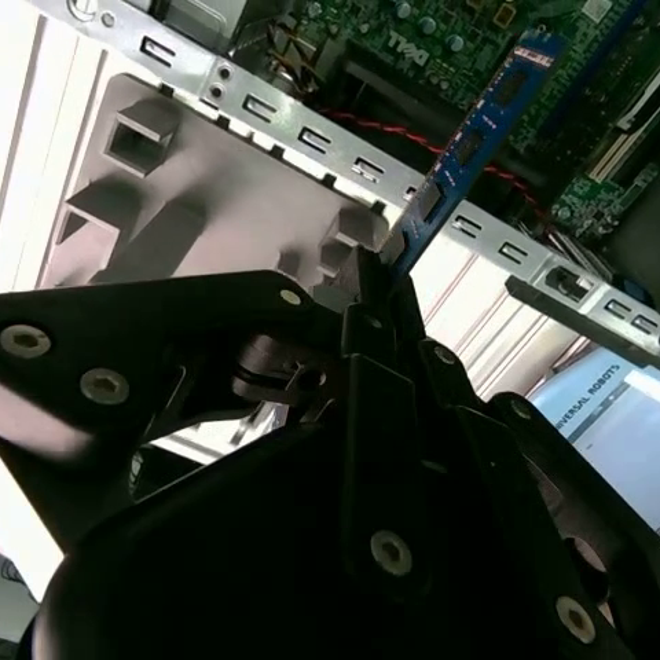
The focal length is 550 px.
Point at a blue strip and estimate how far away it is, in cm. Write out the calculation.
Location: (520, 79)
Opposite edges: (390, 268), (549, 35)
Apparent size = √((549 − 390)² + (268 − 35)²) = 282 px
Actual size ≈ 6.9 cm
Depth = focal length × actual size / apparent size = 550 × 6.9 / 282 = 13.5 cm
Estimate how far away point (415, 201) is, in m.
0.15
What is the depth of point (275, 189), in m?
0.37
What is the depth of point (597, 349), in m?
0.41
